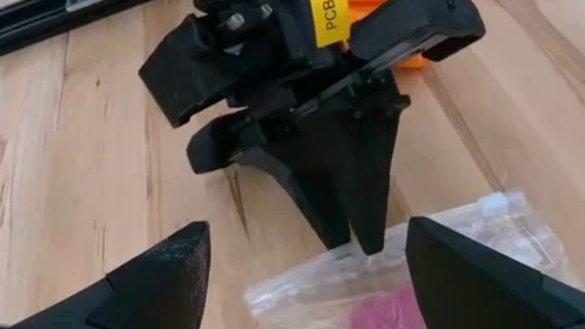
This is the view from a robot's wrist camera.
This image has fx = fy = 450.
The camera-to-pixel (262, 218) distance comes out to 11.7 in.
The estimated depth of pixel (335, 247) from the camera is 10.1 in.
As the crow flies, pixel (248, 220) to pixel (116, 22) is 12.5 in.
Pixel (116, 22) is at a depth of 19.1 in.
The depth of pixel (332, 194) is 10.3 in.
